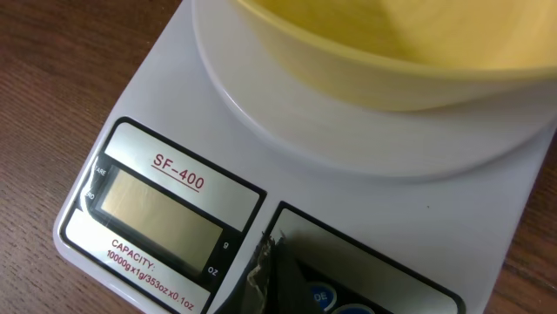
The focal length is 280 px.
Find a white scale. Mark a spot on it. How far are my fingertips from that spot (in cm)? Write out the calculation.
Where the fingertips would meet: pixel (276, 257), depth: about 9.5 cm
White scale: pixel (186, 187), depth: about 10.7 cm
Forward = object depth - fingertip depth = 10.7 - 9.5 = 1.2 cm
Right of the fingertips: about -3.4 cm
Down from the fingertips: about -2.3 cm
Straight-line distance = sqrt(forward^2 + right^2 + down^2) = sqrt(1.2^2 + (-3.4)^2 + (-2.3)^2) = 4.3 cm
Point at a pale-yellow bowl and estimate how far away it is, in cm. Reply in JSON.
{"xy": [385, 42], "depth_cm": 9.1}
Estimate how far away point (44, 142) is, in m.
0.139
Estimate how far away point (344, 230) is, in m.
0.097
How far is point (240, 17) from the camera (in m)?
0.098
